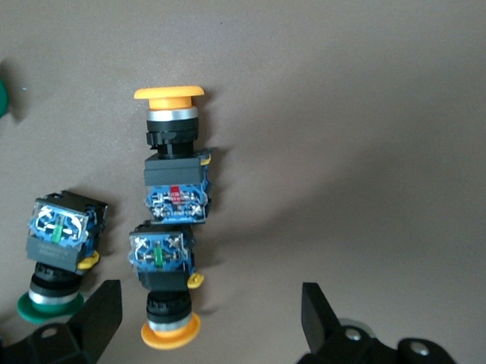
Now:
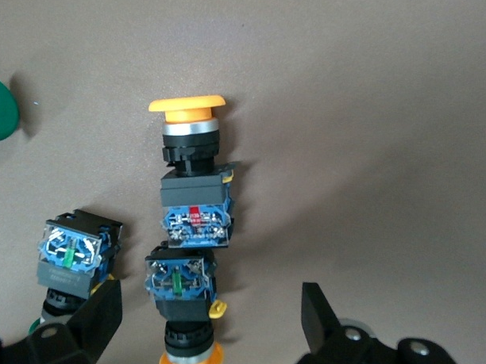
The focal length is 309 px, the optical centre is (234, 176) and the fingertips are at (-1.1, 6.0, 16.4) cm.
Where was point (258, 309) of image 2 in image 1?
[233, 282]
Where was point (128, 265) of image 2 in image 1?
[112, 242]
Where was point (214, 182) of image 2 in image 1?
[192, 164]
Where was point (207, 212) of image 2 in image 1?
[186, 191]
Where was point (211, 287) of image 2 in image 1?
[190, 261]
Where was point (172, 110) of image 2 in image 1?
[155, 98]
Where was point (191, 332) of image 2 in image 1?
[171, 301]
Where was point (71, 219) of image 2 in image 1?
[58, 198]
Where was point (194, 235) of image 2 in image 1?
[174, 212]
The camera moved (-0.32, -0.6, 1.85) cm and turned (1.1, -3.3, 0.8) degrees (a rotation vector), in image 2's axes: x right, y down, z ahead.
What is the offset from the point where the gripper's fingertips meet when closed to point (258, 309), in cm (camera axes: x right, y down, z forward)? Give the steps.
Same point in image 1: (233, 282)
Lens distortion: small
With the camera's turn undone = (233, 282) rotated by (-1.1, 3.3, -0.8) degrees = (252, 289)
Parallax in y = 289 - 309 = -20 px
Pixels from centre = 289 - 176 = 113 px
Depth = (focal length * move down - pixels from centre * move ahead) / parallax = (309 * (-0.6) - 113 * 1.85) / (-20) = (-185.4 - 209.05) / (-20) = -394.45 / (-20) = 19.7 cm
Right of the camera = (x - centre x) * depth / focal length = (258 - 234) * 19.7 / 309 = 1.5 cm
Down from the camera = (y - centre y) * depth / focal length = (309 - 176) * 19.7 / 309 = 8.5 cm
From the fingertips = (right, down, depth) - fingertips = (1.5, 8.5, 19.7) - (-1.1, 6.0, 16.4) = (2.6, 2.5, 3.3) cm
If I closed now, would that point be between the fingertips? no
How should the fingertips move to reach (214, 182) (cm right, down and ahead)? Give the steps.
Same point in image 1: (192, 164)
Lens distortion: small
With the camera's turn undone = (192, 164) rotated by (-1.1, 3.3, -0.8) degrees = (210, 170)
Parallax in y = 170 - 182 = -12 px
Pixels from centre = 170 - 176 = -6 px
Depth = (focal length * move down - pixels from centre * move ahead) / parallax = (309 * (-0.6) - (-6) * 1.85) / (-12) = (-185.4 - (-11.1)) / (-12) = -174.3 / (-12) = 14.5 cm
Right of the camera = (x - centre x) * depth / focal length = (214 - 234) * 14.5 / 309 = -0.9 cm
Down from the camera = (y - centre y) * depth / focal length = (182 - 176) * 14.5 / 309 = 0.3 cm
From the fingertips = (right, down, depth) - fingertips = (-0.9, 0.3, 14.5) - (-1.1, 6.0, 16.4) = (0.2, -5.7, -1.9) cm
If I closed now, would that point be between the fingertips? no
